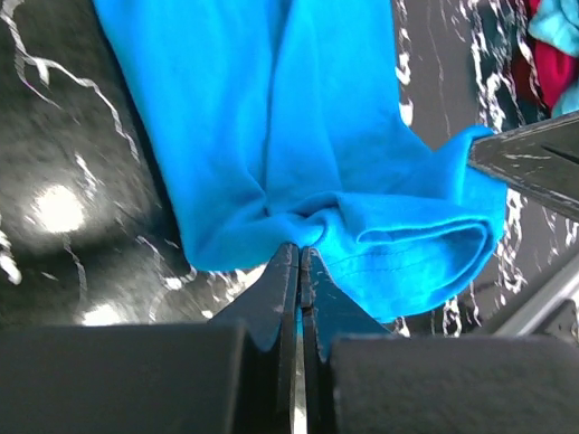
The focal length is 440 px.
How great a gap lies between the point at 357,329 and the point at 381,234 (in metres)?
0.09

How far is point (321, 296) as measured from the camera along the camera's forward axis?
3.86 inches

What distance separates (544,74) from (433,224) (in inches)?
15.04

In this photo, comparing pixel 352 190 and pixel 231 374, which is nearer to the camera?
pixel 231 374

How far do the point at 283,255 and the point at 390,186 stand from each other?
5.04 inches

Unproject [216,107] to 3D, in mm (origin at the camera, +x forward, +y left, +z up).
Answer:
(216, 36, 54)

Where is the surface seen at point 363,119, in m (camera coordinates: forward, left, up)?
(0.271, -0.047, 0.062)

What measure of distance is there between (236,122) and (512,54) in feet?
1.10

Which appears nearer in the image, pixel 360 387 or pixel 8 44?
pixel 360 387

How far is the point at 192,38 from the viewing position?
0.21m

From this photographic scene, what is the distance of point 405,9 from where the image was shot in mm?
315

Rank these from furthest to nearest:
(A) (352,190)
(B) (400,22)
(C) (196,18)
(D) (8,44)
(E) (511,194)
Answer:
(E) (511,194)
(B) (400,22)
(A) (352,190)
(C) (196,18)
(D) (8,44)

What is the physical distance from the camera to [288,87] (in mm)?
238

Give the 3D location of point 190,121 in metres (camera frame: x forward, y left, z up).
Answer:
(0.208, 0.047, 0.046)

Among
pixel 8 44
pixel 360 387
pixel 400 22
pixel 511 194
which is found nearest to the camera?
pixel 360 387

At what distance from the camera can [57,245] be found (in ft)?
0.61

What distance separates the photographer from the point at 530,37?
0.44 meters

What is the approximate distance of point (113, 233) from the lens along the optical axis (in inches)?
7.80

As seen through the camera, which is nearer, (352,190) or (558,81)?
(352,190)

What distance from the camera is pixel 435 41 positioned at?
338mm

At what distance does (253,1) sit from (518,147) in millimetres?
158

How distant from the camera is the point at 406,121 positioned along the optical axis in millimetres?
318
